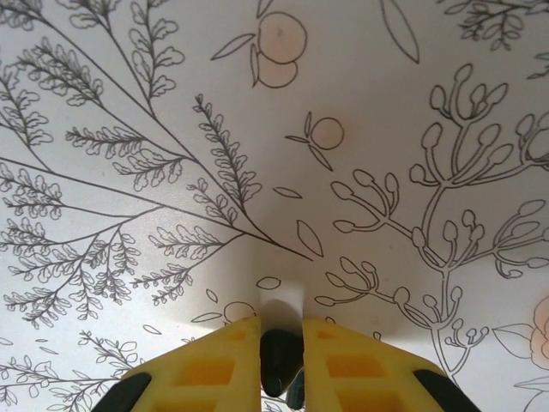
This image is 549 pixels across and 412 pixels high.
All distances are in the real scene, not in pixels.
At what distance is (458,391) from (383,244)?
34 mm

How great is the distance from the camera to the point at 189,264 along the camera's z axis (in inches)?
3.44

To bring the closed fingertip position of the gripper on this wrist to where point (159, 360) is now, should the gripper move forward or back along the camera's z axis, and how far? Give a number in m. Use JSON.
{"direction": "back", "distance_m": 0.025}

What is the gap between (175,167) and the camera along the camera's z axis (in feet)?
0.25

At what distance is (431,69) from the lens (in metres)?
0.06

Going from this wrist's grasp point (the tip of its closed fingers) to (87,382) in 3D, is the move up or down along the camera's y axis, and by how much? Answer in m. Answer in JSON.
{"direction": "down", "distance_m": 0.024}

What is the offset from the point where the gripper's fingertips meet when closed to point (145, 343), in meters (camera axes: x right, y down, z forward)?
(-0.041, 0.006, 0.008)

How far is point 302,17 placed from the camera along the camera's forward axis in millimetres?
61

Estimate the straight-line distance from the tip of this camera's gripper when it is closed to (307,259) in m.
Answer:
0.03

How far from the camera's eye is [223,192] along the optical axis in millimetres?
78

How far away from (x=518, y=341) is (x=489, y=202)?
0.149 ft

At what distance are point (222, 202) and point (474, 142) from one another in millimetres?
56

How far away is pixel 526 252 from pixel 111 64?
102 mm

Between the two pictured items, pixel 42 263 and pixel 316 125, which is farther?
pixel 42 263

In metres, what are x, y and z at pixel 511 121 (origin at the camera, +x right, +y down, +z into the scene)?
(0.047, -0.017, 0.067)

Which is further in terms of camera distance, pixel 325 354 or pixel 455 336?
pixel 455 336

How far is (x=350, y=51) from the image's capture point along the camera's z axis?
0.207 ft

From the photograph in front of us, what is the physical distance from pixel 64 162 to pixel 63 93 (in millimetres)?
16

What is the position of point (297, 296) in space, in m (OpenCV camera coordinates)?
(0.005, 0.024, 0.089)

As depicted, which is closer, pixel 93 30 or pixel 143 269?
pixel 93 30

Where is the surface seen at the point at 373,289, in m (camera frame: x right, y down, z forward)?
(0.025, 0.022, 0.087)

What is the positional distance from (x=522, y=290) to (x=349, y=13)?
0.08 metres

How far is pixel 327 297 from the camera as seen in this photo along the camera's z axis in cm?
8.9

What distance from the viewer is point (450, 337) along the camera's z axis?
0.09 meters

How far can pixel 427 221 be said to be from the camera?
77 mm
